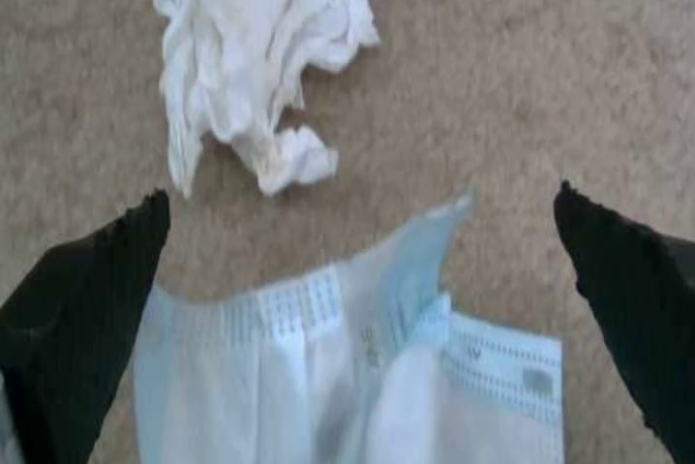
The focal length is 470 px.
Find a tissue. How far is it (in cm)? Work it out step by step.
Position in the image: (265, 3)
Edge pixels: (164, 37), (372, 22)
Size in pixels = sqrt((372 - 164)**2 + (37 - 22)**2) = 209 px
True size ~ 7.9 cm
Distance = focal length * true size / size in pixels = 470 * 7.9 / 209 = 17.8 cm
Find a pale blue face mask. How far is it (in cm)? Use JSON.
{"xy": [333, 390], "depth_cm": 12.6}
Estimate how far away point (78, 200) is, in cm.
16.7
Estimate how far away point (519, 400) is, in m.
0.13
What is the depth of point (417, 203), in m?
0.16
